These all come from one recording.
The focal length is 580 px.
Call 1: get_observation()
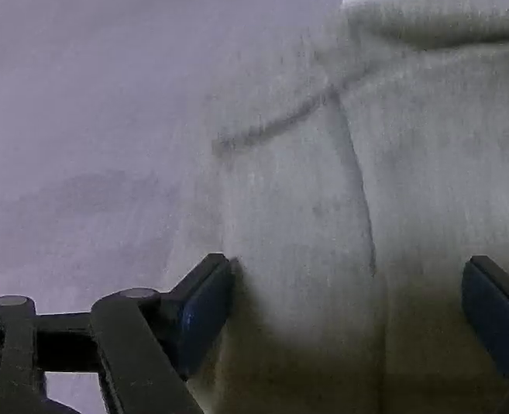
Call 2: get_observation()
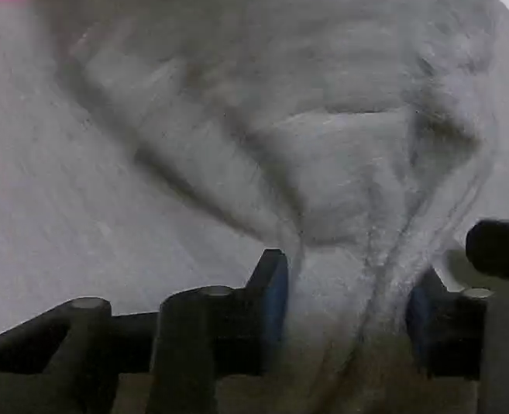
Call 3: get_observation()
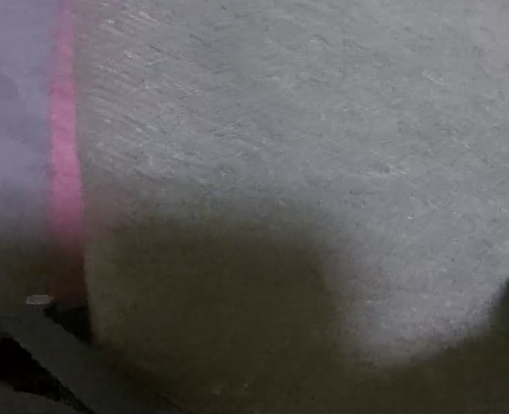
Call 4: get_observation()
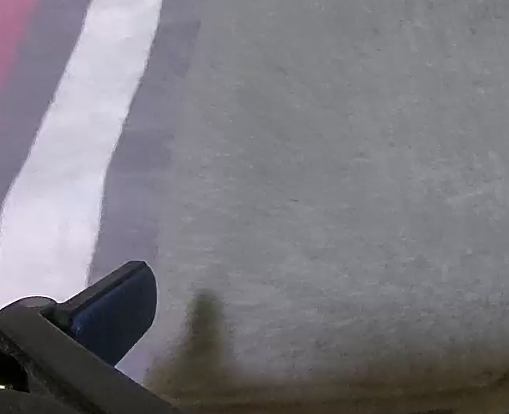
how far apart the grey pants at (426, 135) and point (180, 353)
~13.1cm.

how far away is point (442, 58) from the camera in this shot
~25.1cm.

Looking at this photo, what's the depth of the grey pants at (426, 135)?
~23.0cm.

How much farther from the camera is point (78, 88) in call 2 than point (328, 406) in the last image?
5.3cm.

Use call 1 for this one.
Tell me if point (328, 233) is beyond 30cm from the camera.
Nope.

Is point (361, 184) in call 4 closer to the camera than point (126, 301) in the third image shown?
Nope.

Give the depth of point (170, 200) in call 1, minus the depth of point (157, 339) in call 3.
9.9cm.

